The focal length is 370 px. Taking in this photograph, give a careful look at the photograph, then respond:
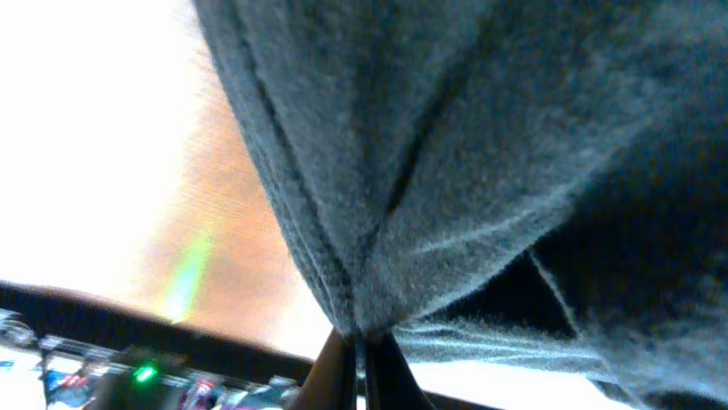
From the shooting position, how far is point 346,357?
0.072 m

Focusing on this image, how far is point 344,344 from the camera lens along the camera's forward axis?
0.077 meters
